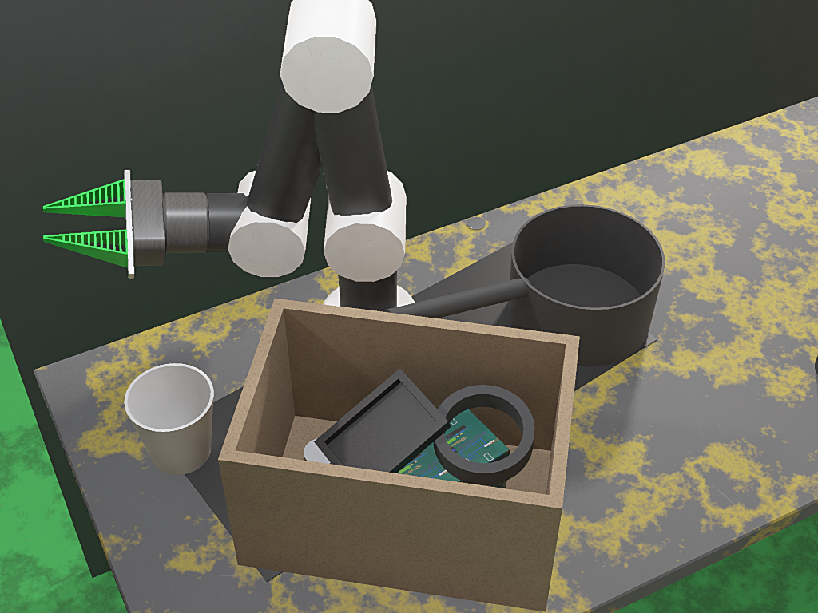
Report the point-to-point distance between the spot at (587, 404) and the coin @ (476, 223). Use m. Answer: 0.31
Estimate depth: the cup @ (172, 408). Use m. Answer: 1.27
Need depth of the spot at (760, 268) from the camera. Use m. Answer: 1.46
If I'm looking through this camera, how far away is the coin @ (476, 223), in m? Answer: 1.52
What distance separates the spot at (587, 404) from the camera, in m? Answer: 1.31
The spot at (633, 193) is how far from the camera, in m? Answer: 1.56
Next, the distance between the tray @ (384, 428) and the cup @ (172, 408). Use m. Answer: 0.25
